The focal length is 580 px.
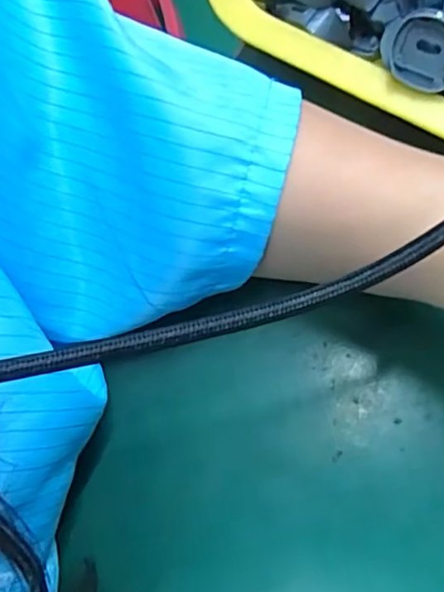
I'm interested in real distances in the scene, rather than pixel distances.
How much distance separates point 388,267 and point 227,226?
0.205 ft

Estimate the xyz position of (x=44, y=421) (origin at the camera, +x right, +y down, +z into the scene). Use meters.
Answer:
(-0.051, 0.037, 0.176)

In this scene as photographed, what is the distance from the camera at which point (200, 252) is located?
0.190 metres

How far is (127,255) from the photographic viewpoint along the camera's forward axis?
200mm

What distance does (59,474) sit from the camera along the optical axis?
186 mm

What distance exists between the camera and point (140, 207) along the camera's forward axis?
7.52 inches

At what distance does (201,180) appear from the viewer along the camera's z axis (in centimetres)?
18.1

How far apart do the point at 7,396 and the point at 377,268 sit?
108 millimetres

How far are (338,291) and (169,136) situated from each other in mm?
75

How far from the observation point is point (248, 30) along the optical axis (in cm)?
23.6

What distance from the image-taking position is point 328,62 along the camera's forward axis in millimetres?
226

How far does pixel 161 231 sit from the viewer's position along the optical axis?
0.620 ft

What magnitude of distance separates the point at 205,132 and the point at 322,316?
8.7cm

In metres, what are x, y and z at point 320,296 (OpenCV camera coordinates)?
(0.025, 0.000, 0.141)

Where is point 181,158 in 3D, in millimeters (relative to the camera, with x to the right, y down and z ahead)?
(-11, -42, 181)

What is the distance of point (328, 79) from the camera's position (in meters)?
0.226
